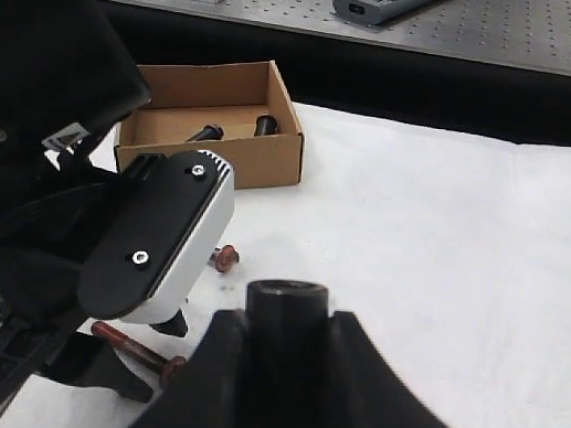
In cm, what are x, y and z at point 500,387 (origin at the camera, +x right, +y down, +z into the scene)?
(12.8, 10.3, 32.3)

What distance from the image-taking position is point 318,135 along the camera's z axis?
1.757 ft

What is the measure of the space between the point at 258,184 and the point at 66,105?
292 millimetres

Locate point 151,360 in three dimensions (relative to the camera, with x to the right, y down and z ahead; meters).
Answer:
(-0.077, 0.085, 0.313)

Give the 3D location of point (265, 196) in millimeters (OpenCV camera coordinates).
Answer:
(-17, -14, 451)

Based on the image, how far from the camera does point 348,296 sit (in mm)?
371

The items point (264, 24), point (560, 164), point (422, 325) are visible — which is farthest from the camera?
point (264, 24)

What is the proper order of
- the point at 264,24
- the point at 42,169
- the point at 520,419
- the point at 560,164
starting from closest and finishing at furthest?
the point at 42,169, the point at 520,419, the point at 560,164, the point at 264,24

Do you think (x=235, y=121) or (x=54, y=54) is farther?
(x=235, y=121)

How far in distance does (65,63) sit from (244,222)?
269 mm

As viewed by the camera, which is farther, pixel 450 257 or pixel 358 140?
pixel 358 140

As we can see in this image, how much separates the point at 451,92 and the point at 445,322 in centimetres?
34.4

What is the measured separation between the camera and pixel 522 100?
1.969 feet

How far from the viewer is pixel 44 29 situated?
6.16 inches

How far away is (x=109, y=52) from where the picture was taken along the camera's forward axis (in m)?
0.16

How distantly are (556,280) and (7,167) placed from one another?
36.9 centimetres

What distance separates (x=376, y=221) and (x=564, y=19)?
0.48 meters

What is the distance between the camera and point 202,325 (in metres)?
0.34

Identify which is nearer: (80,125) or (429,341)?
(80,125)

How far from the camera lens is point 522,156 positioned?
53.2cm

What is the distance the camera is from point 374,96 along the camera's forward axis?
2.107 feet

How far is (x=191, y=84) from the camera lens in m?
0.56

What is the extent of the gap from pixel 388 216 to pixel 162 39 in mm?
396
